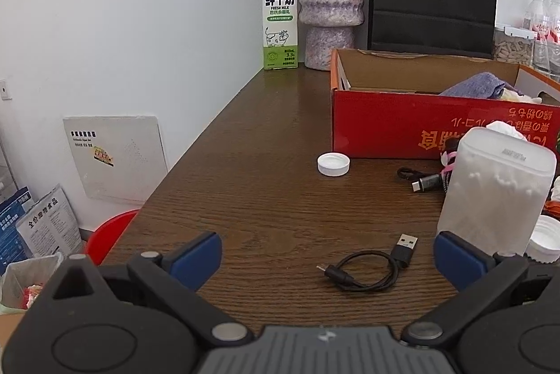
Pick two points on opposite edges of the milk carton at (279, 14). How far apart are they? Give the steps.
Actual size ≈ 7.0 cm
Endpoints: (262, 15), (297, 14)
Size in pixels = √((297 − 262)² + (15 − 14)²) = 35 px
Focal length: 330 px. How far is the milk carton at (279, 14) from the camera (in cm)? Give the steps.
Depth = focal length × actual size / size in pixels = 330 × 7.0 / 35 = 66.0 cm
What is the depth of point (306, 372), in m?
0.048
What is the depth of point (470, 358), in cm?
4.9
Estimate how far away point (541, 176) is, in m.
0.161
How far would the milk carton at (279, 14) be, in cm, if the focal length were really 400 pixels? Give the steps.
Depth = focal length × actual size / size in pixels = 400 × 7.0 / 35 = 80.0 cm
